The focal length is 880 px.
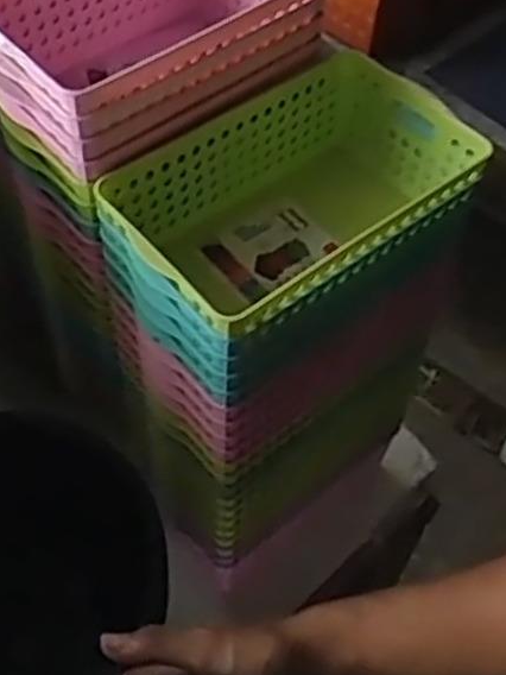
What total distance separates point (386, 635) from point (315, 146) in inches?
17.43

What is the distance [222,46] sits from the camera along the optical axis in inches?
25.38

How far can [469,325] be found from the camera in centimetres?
169.1

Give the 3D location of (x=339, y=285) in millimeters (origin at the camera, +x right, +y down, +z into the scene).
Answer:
(64, -39, 657)

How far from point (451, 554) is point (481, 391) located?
30.2cm

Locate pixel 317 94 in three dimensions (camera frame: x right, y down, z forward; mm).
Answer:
(57, -211, 753)

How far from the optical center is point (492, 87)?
148.6cm

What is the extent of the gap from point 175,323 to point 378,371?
9.71 inches

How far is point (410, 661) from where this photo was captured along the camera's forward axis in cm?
51.2

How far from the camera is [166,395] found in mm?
732

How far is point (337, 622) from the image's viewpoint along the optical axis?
1.714 ft

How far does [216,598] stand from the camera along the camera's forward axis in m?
1.00

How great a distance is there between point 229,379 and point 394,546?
1.656 feet

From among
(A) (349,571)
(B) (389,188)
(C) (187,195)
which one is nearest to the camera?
(C) (187,195)

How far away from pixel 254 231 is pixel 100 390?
0.981 feet

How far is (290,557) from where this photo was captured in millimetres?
1017

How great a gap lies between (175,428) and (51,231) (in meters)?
0.20

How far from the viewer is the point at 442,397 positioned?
1709mm

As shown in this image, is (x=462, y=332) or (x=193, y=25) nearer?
(x=193, y=25)

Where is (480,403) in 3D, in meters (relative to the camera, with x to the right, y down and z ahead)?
(0.422, 0.120, 1.679)

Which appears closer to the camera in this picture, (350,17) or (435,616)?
(435,616)

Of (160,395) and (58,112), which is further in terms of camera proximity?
(160,395)

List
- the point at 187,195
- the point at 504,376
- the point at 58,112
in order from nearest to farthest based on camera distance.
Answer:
the point at 58,112 → the point at 187,195 → the point at 504,376
